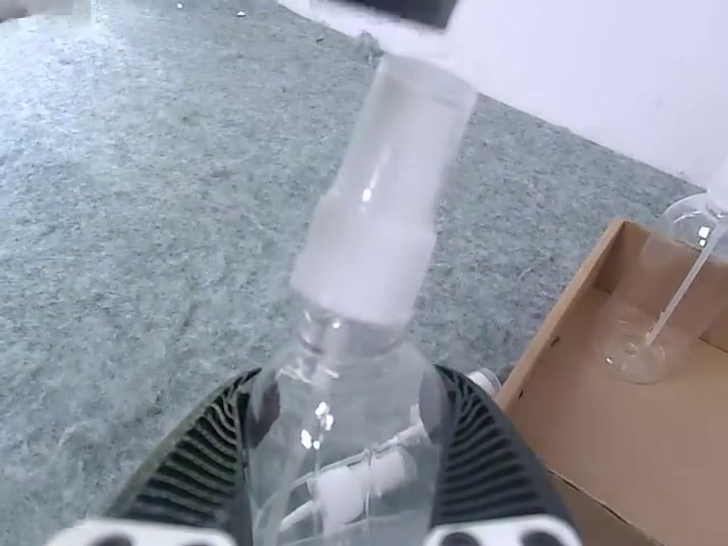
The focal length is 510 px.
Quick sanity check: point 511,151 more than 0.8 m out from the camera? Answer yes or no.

no

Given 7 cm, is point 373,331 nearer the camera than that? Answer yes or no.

no

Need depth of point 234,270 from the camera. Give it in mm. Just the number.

278

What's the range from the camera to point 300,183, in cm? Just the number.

32.4

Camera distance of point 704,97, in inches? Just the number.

13.5

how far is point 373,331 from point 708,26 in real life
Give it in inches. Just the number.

13.4

